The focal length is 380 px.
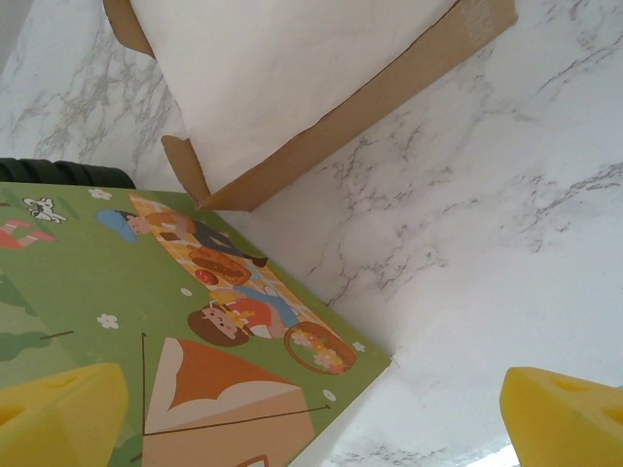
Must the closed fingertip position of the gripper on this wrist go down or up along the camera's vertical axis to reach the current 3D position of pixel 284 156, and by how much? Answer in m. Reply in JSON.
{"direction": "up", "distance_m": 0.082}

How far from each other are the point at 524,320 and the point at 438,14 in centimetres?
16.5

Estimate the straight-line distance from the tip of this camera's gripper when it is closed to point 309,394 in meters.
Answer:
0.092

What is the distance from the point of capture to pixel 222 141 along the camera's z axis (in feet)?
0.856

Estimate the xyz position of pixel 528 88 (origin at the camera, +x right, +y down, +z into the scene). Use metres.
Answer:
(0.113, -0.078, 0.198)

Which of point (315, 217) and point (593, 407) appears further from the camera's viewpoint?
point (315, 217)

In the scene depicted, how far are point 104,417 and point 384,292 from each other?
0.181m

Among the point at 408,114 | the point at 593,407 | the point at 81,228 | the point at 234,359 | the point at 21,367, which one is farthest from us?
the point at 408,114

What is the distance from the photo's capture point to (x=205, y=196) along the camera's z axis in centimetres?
25.7

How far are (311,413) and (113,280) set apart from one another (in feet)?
0.352

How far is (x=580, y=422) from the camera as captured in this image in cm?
6.7

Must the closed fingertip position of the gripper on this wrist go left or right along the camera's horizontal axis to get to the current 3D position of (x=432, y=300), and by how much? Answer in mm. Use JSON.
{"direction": "right", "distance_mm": 71}

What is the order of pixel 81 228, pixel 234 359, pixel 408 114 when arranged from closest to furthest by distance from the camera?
pixel 234 359, pixel 81 228, pixel 408 114

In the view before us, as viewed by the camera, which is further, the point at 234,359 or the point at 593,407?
the point at 234,359

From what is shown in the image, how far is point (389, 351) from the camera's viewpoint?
0.788 ft

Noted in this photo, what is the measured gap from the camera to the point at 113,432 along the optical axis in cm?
8.9

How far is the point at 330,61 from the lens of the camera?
0.223m

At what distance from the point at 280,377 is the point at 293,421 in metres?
0.023

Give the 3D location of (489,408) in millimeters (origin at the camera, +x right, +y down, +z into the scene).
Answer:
(100, 96, 213)

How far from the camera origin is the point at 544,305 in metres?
0.198

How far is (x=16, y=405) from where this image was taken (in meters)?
0.071

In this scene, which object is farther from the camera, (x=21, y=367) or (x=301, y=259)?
(x=301, y=259)

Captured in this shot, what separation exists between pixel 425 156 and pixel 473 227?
4.9 cm

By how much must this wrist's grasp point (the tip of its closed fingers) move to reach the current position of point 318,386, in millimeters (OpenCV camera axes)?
(3, 37, 92)

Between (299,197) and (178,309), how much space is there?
121 mm

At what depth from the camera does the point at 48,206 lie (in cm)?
19.3

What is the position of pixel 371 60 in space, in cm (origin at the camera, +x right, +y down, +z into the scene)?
(3.3, -9.7, 21.1)
